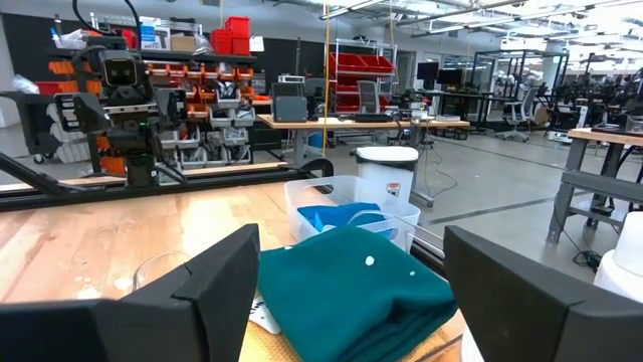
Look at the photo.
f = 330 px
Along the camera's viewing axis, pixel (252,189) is 75 centimetres out.
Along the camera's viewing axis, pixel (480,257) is 8 centimetres out.
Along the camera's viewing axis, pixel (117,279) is 40 centimetres out.
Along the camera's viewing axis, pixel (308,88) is 277 centimetres out.
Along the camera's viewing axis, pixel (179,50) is 222 centimetres out.
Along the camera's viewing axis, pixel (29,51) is 375 centimetres out.
